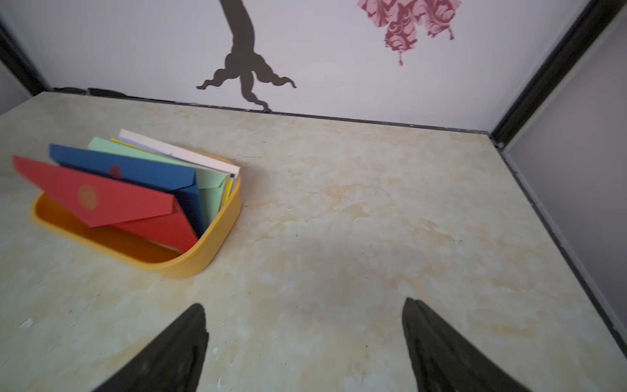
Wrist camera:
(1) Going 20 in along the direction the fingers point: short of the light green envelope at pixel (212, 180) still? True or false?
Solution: false
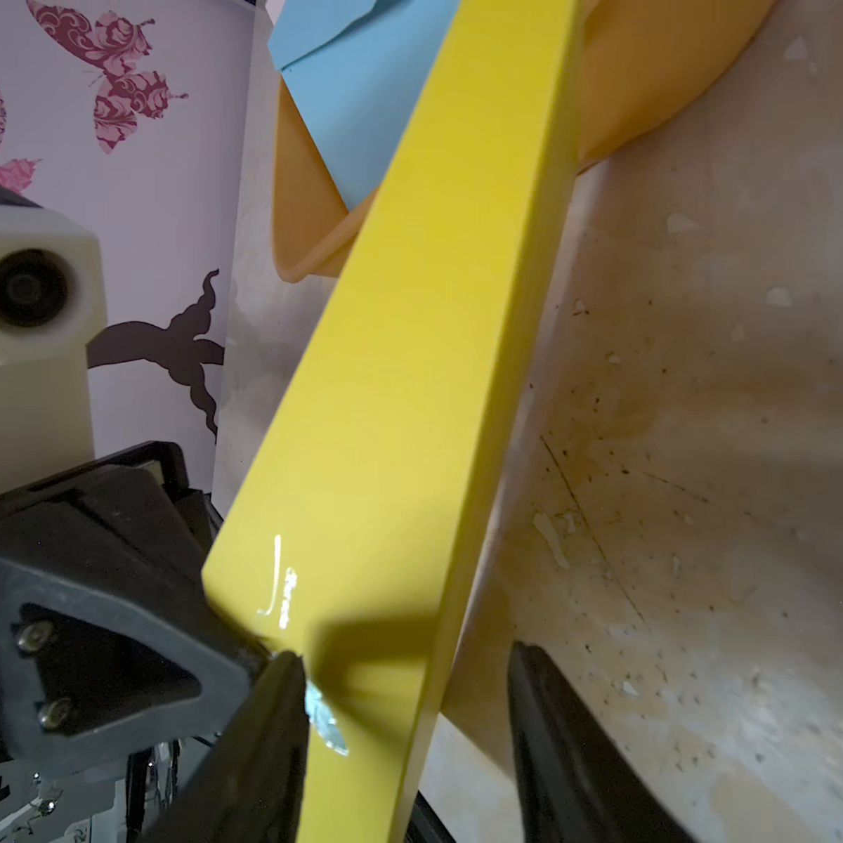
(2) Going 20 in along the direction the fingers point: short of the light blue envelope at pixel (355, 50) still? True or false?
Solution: false
